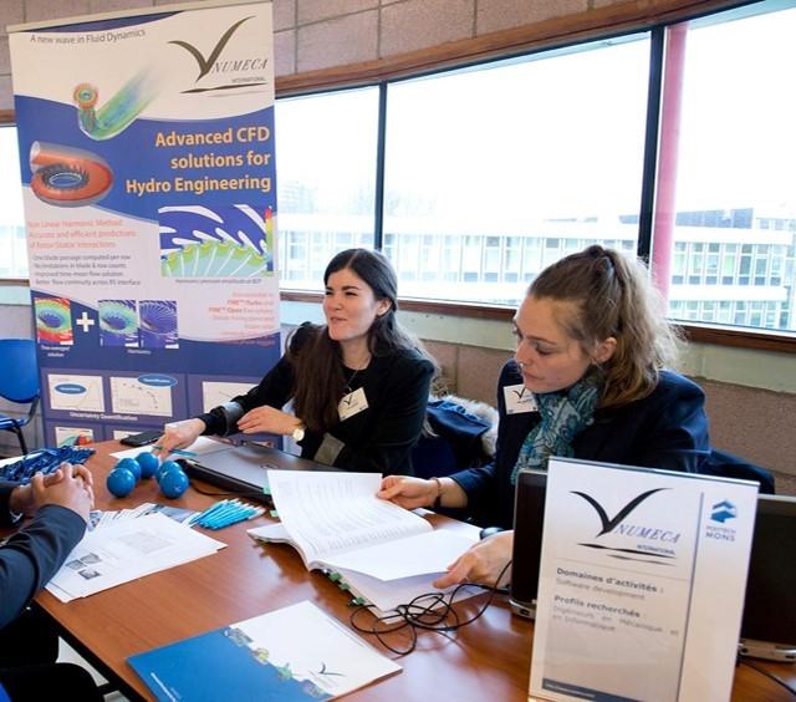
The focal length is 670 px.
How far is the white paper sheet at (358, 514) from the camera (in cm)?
135.6
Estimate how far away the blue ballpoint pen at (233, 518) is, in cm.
141.8
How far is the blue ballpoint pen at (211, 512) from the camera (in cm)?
144.9
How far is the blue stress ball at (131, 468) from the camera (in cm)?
163.6
